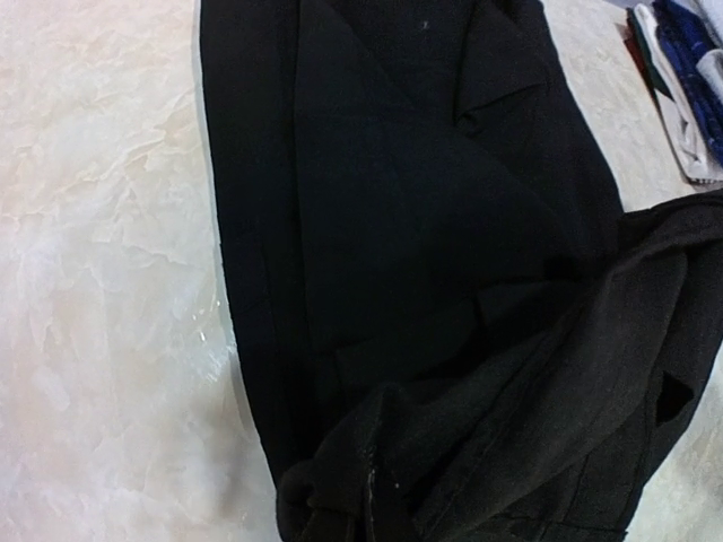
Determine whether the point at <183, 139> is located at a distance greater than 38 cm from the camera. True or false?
false

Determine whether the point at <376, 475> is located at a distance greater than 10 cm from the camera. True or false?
false

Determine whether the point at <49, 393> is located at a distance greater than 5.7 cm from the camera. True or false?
true

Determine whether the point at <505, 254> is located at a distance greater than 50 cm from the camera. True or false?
false

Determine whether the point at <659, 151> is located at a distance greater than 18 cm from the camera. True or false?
true

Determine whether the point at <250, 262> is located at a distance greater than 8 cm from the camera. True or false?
true

